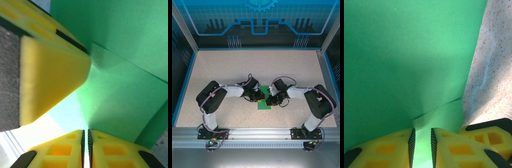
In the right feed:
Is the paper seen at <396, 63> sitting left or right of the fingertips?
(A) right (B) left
B
